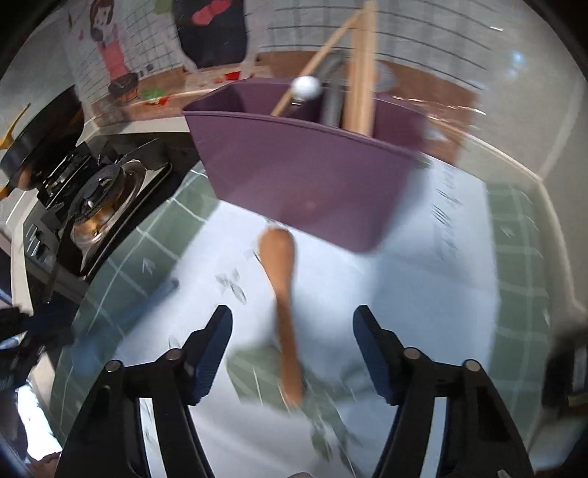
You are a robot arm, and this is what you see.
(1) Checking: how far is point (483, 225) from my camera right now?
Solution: 0.191 m
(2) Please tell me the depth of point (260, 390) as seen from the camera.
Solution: 0.136 m
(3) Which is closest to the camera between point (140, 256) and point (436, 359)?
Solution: Point (436, 359)
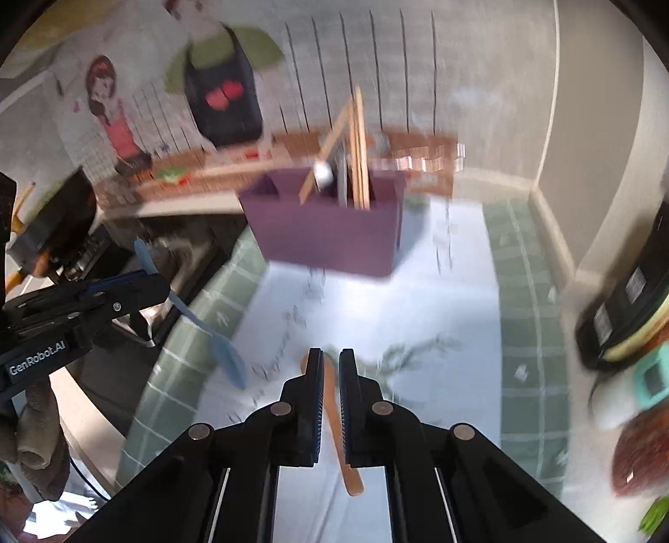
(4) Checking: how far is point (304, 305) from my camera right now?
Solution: 0.306 m
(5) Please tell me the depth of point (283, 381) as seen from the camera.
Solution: 0.246 m
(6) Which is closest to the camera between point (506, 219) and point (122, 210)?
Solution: Point (506, 219)
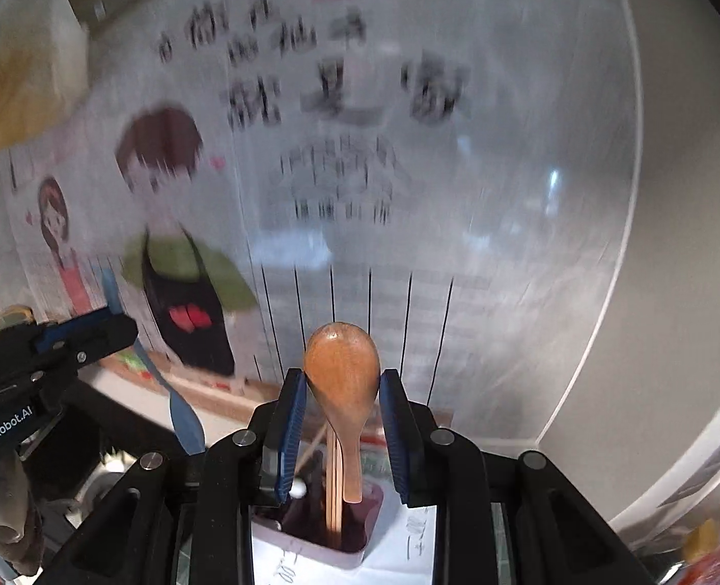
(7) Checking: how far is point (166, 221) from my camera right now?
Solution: 0.338 m
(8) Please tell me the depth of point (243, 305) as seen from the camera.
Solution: 0.373 m
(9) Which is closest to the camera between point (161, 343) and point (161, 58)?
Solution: Point (161, 58)
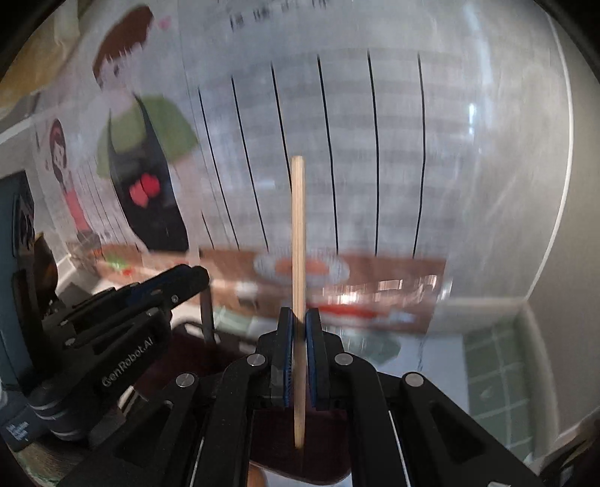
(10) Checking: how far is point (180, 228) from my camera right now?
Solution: 0.290 m
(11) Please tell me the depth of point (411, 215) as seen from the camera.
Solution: 0.194 m
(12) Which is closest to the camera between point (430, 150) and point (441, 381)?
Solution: Point (430, 150)
